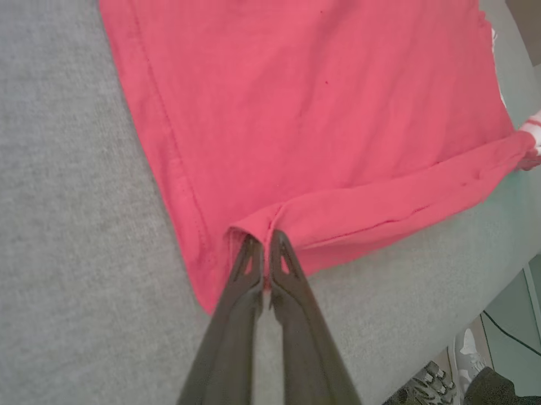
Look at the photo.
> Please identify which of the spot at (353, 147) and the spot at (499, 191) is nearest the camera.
spot at (353, 147)
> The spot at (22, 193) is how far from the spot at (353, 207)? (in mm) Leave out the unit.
149
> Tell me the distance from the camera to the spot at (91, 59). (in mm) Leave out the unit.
127
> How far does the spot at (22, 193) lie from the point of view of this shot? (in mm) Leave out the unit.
106
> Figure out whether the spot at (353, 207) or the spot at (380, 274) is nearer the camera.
spot at (353, 207)
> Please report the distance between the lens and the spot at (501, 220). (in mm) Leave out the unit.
315
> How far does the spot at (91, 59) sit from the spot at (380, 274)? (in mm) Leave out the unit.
217
